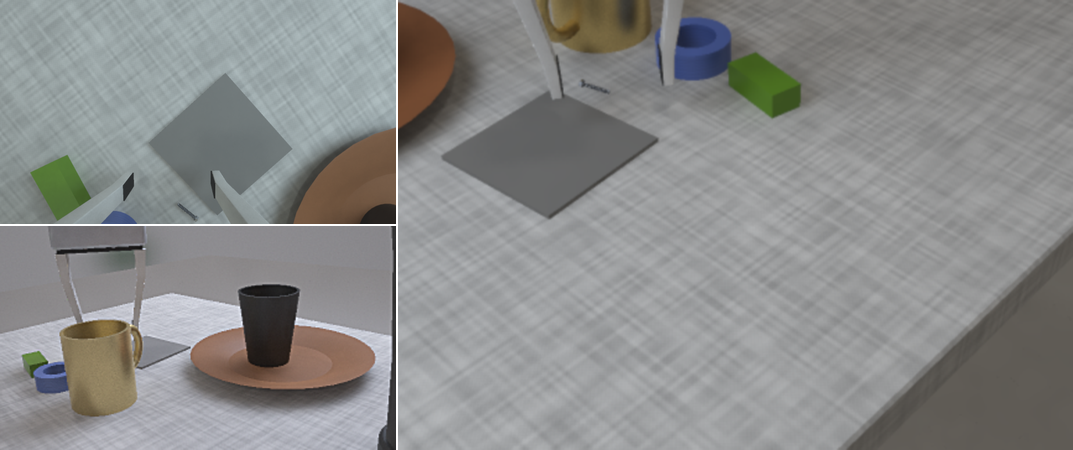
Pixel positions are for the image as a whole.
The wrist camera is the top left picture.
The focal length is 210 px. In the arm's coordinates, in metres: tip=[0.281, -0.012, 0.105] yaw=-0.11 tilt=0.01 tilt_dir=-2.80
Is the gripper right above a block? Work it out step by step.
Block: at (60, 186)
Where the gripper would land: (175, 167)
Gap right in the picture ≈ -0.095 m
Gap up in the picture ≈ -0.009 m
Picture right, in the arm's axes = (cos(yaw), sin(yaw)) = (cos(-0.11), sin(-0.11)) = (0.994, -0.110)
Picture up, in the arm's axes = (-sin(yaw), cos(yaw)) = (0.110, 0.994)
Move = gap right × picture right + gap up × picture up = -0.095 × (0.994, -0.110) + (-0.009) × (0.110, 0.994) = (-0.095, 0.002) m
Goal = tip + move = (0.281, -0.012) + (-0.095, 0.002) = (0.186, -0.010) m
Distance to move = √((-0.095)² + 0.002²) = 0.095 m
Lined up (within 0.02 m)? 0.095 ≥ 0.02, so no
